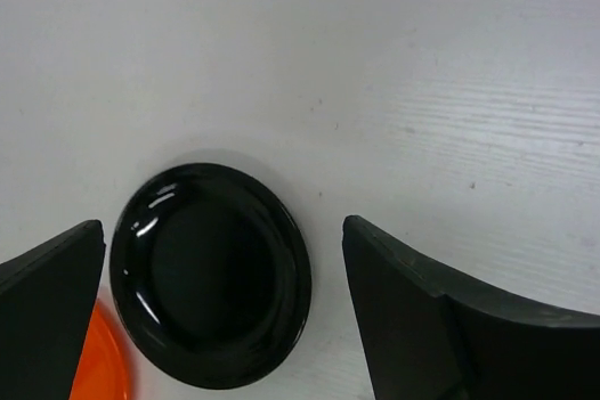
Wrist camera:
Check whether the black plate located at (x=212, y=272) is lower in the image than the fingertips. Yes
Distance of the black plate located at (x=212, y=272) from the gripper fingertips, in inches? Roughly 6.6 in
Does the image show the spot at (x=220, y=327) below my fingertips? Yes
